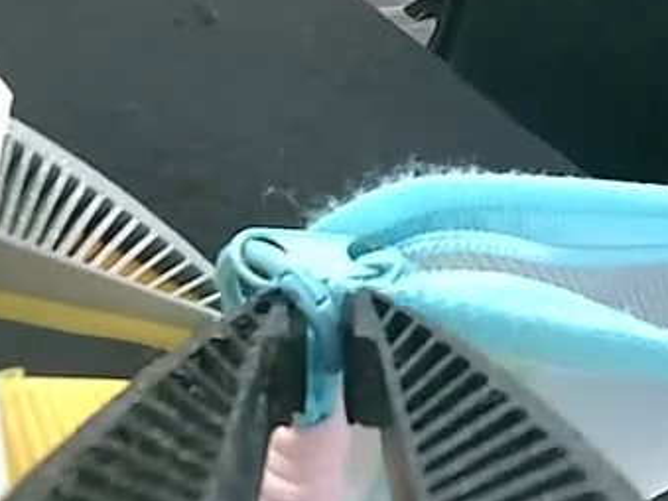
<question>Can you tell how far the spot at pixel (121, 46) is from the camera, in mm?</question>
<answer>Estimated at 504 millimetres.</answer>
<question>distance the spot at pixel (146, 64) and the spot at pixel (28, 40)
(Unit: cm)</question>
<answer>About 6.3 centimetres apart.</answer>
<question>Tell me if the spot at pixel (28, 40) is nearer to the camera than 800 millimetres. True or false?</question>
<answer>True.</answer>
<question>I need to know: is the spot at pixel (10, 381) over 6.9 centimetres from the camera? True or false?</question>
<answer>True.</answer>
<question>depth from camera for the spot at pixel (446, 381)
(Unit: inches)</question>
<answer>4.3 inches.</answer>
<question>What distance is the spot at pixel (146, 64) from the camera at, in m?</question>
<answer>Maybe 0.497 metres.</answer>
